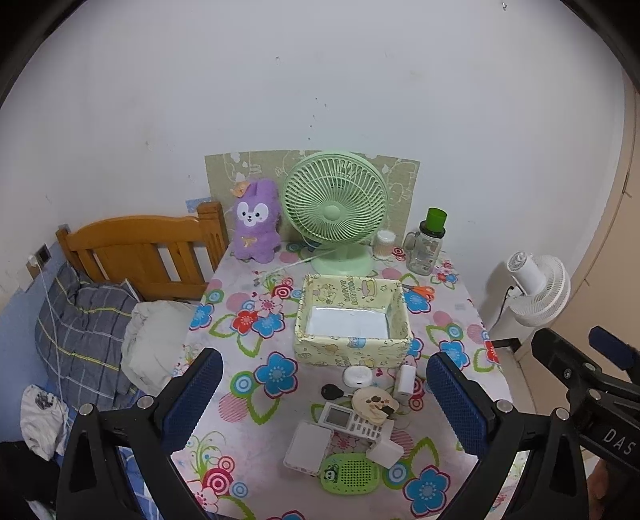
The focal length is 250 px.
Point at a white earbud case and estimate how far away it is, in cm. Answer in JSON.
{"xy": [357, 376], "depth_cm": 41.1}
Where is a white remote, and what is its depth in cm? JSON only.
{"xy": [352, 423], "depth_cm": 35.1}
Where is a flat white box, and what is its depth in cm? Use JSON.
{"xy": [308, 447], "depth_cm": 30.9}
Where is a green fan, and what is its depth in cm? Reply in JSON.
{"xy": [335, 208], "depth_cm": 45.4}
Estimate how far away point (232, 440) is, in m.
0.329
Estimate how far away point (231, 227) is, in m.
0.724
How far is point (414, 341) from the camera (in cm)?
49.6
